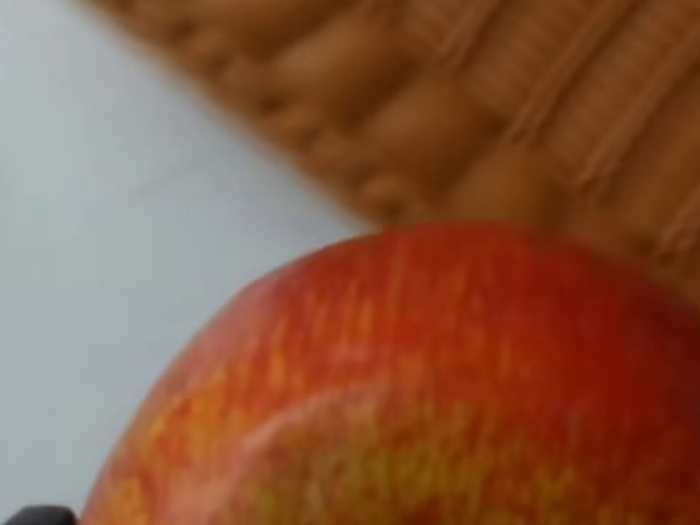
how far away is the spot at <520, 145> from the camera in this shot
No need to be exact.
About 267 mm.
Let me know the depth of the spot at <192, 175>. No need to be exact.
Approximately 296 mm.
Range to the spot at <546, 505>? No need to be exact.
The spot at <546, 505> sits about 81 mm away.
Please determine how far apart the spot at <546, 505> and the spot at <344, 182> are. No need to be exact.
approx 146 mm
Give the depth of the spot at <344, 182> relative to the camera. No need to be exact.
Around 222 mm.
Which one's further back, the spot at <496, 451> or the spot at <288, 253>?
Farther: the spot at <288, 253>
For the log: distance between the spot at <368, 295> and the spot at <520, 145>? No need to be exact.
184 mm or so.
